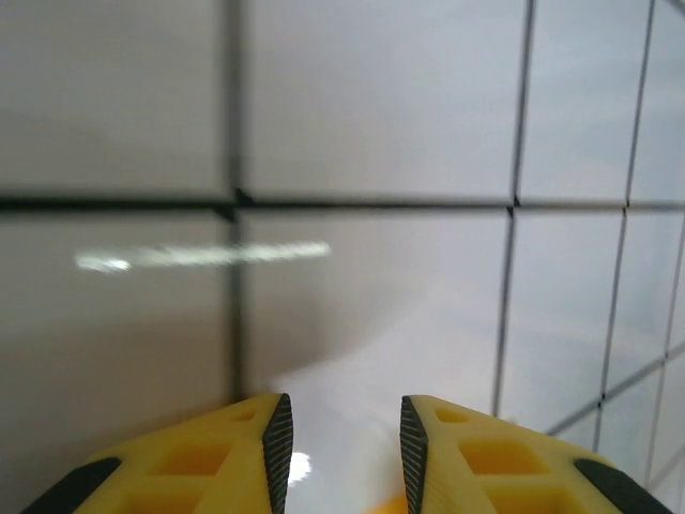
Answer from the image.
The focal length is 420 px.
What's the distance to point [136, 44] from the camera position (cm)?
~6.9 centimeters
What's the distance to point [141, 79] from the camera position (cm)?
~7.1 centimeters
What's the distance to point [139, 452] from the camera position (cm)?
~6.5 centimeters
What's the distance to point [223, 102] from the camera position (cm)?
~7.9 centimeters
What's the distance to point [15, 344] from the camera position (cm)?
~6.5 centimeters
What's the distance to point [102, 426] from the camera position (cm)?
~7.4 centimeters
